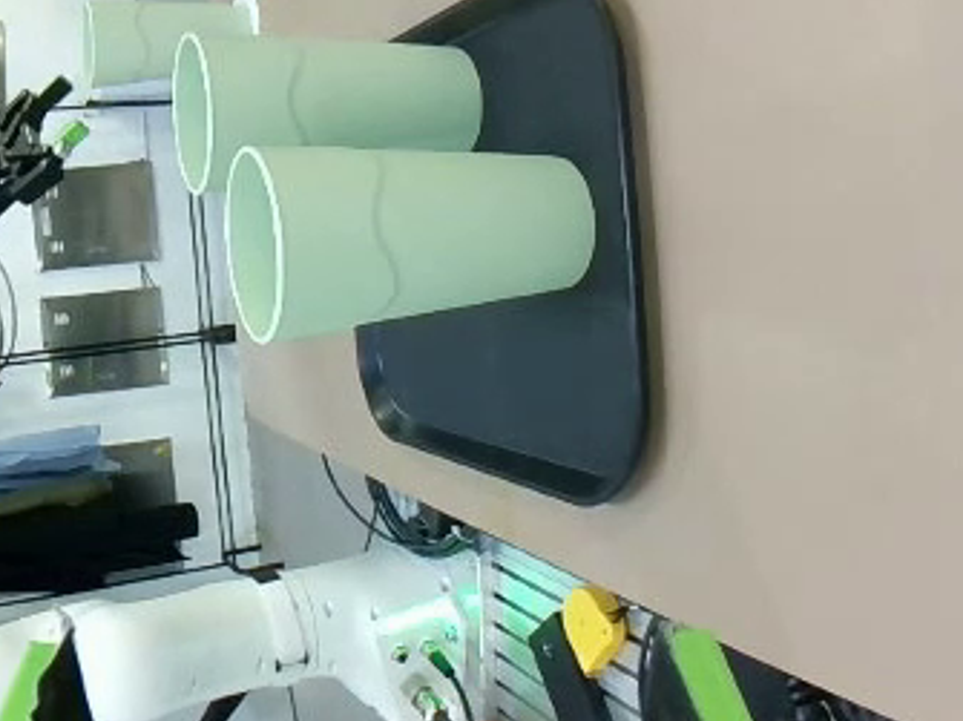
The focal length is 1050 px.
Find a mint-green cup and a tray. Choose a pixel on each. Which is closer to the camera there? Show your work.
Mint-green cup: pixel (346, 239), depth ≈ 42.5 cm
Tray: pixel (524, 392), depth ≈ 55.9 cm
Comparison: 42.5 < 55.9
Closer: mint-green cup
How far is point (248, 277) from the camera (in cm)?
48.9
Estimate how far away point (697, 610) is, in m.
0.441
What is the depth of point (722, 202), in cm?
39.4
